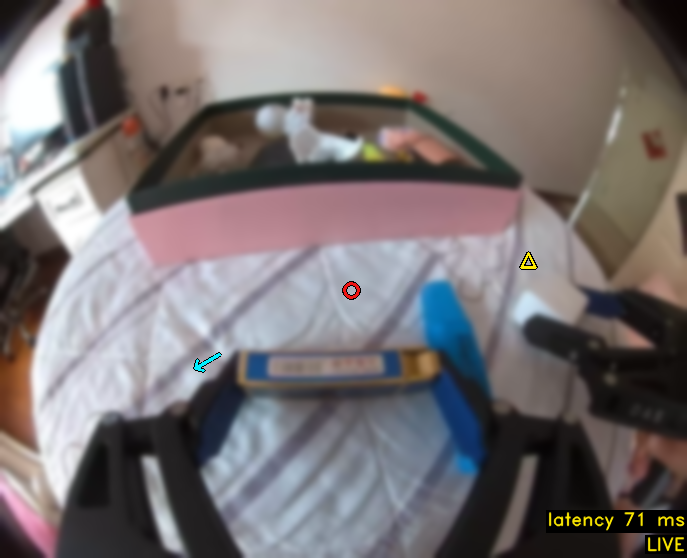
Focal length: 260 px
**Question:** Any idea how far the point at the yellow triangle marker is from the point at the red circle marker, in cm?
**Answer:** 15.4

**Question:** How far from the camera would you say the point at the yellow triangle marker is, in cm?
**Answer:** 17.7

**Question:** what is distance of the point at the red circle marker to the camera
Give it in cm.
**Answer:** 15.3

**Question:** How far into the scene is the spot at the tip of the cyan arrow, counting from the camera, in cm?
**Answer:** 11.4

